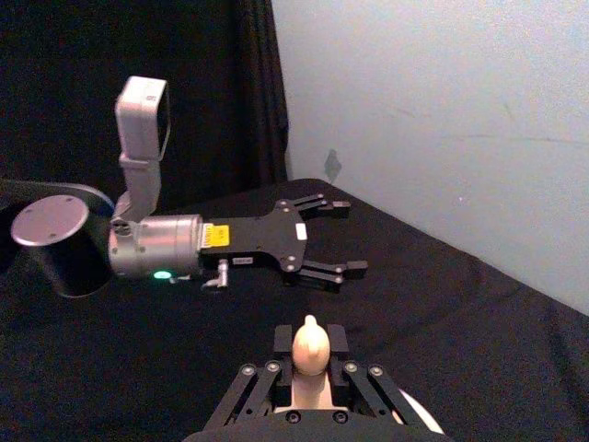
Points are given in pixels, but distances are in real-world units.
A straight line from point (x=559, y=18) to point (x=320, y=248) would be 15.4 in long.
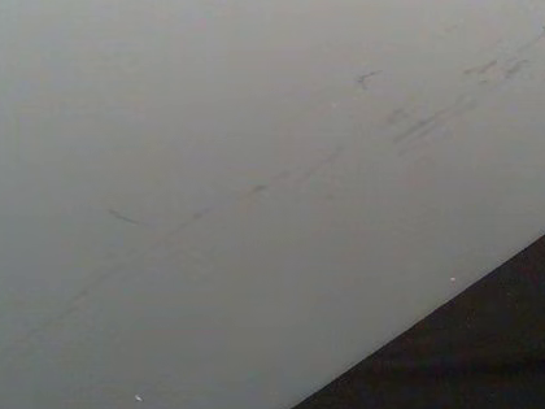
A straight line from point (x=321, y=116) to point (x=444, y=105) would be 4.3 in long.
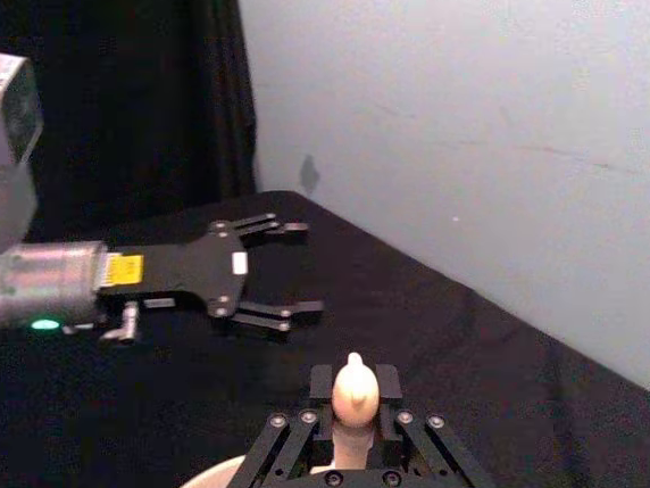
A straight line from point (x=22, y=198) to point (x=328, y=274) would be 14.5 in long.
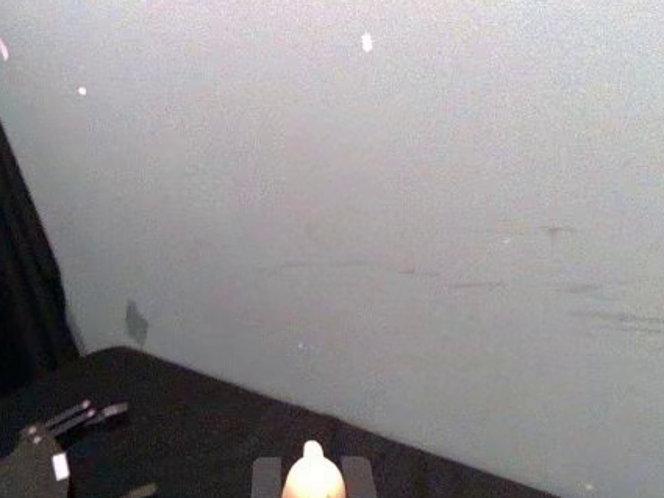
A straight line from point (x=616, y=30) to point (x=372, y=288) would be 10.7 in long.
